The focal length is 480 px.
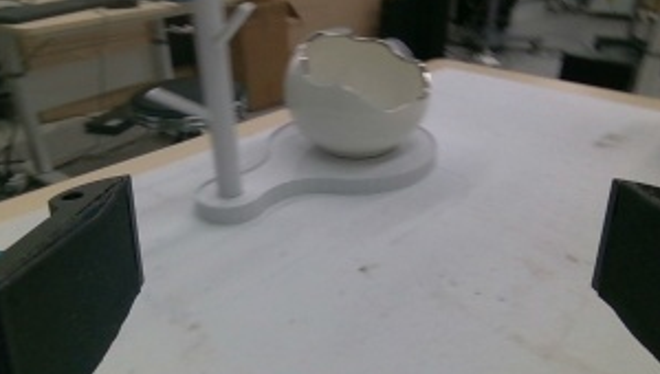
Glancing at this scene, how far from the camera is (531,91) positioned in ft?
2.352

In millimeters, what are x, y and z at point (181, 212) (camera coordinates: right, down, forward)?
(-122, 21, 390)

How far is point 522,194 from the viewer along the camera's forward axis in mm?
430

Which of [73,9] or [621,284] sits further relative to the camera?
[73,9]

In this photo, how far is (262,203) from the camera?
39.4 cm

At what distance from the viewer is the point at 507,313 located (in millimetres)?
291

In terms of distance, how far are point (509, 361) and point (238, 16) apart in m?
0.273

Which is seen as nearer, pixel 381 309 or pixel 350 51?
pixel 381 309

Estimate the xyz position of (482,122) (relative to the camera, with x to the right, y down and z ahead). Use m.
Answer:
(0.193, -0.083, 0.607)

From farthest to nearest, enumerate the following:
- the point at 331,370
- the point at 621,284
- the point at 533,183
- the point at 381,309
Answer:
the point at 533,183 → the point at 381,309 → the point at 331,370 → the point at 621,284

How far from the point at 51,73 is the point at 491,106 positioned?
59.21 inches

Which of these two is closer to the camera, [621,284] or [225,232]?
[621,284]

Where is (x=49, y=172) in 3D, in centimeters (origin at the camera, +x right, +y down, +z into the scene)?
(-96.8, -4.9, 160.6)

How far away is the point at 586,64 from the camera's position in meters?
2.100

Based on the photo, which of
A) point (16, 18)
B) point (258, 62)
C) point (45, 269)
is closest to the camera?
point (45, 269)

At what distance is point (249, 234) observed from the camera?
14.47 inches

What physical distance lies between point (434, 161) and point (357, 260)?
0.557ft

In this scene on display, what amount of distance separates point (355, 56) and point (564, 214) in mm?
238

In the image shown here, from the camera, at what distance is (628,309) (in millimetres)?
87

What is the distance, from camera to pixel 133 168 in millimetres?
489

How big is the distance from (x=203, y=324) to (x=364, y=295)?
0.326ft

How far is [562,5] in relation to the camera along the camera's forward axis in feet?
14.959

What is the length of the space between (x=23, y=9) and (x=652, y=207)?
59.47 inches
